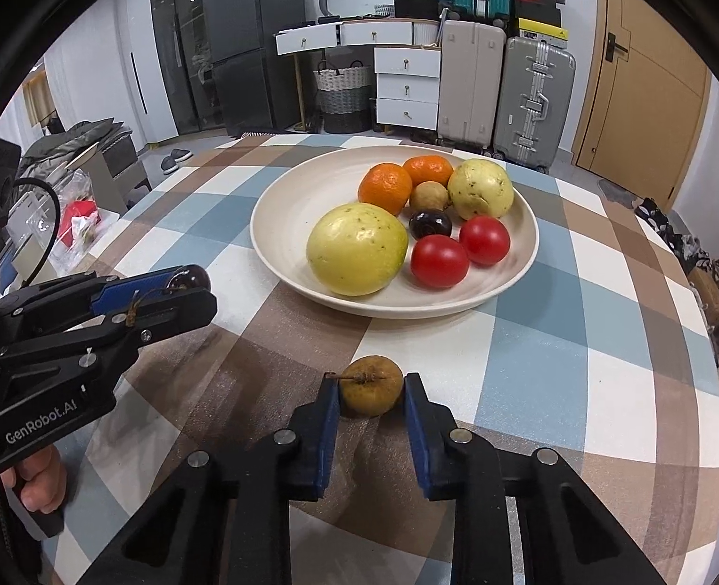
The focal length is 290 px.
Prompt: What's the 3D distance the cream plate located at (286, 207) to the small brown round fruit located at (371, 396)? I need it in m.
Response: 0.182

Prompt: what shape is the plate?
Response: round, with a shallow rim

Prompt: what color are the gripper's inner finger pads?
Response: dark blue

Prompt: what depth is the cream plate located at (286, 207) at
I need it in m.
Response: 0.238

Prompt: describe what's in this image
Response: A black gripper holds a small round brown fruit over a checked tablecloth, near a plate of assorted fruit, with a second gripper at the left and furniture and suitcases in the background.

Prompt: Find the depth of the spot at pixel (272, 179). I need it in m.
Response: 0.305

